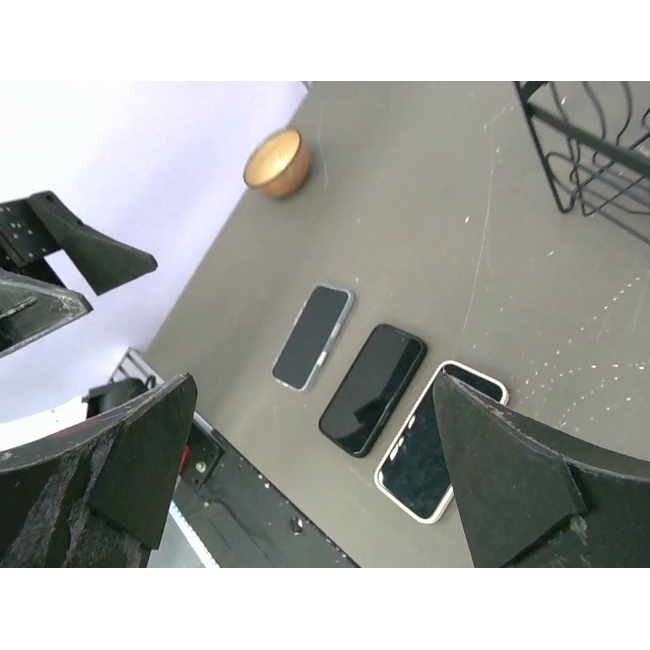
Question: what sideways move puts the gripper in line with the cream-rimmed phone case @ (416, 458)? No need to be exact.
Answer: Around 4 in to the right.

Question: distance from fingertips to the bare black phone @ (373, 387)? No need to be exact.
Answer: The bare black phone @ (373, 387) is 13 in away.

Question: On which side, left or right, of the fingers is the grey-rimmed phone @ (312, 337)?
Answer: It's left for the grey-rimmed phone @ (312, 337).

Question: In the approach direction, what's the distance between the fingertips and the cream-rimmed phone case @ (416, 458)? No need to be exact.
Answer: Close to 3 in.

